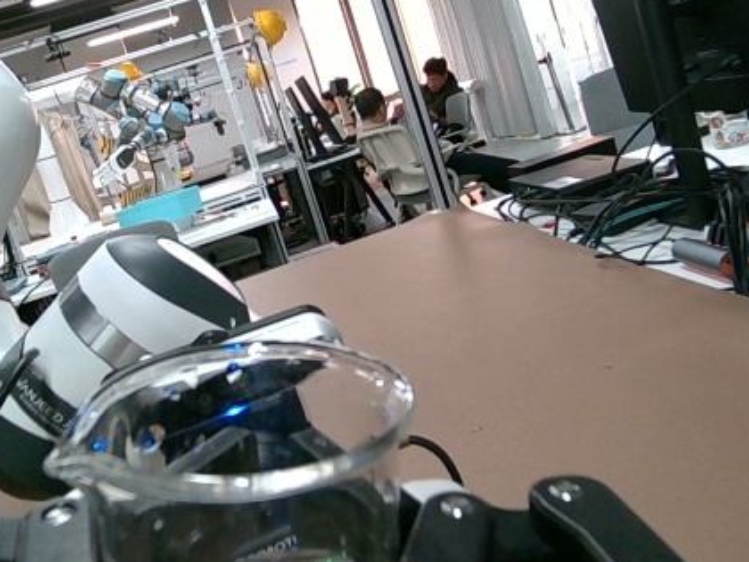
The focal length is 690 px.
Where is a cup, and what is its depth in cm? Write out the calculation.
Position in the image: (293, 500)
Opposite edges: (61, 479), (396, 479)
Size in pixels = 396 - 61 = 335 px
Physical size ≈ 5.3 cm
Depth = focal length * physical size / size in pixels = 690 * 5.3 / 335 = 10.9 cm
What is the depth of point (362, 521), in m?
0.108
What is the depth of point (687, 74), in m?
1.007
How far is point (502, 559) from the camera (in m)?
0.100
